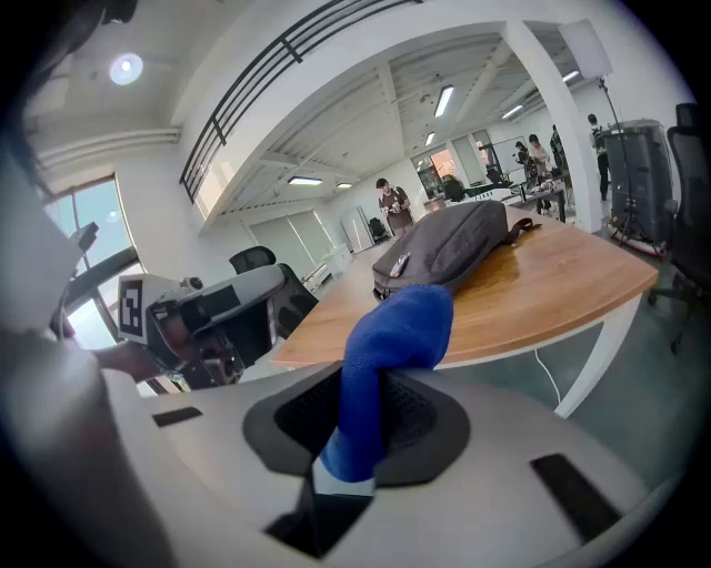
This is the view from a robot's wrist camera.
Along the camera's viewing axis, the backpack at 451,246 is 0.35 meters out.
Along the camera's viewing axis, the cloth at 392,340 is 0.09 meters out.
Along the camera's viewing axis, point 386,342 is 0.09 meters out.
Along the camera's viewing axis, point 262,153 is 1.71 meters out.
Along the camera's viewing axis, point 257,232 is 3.88 meters out.
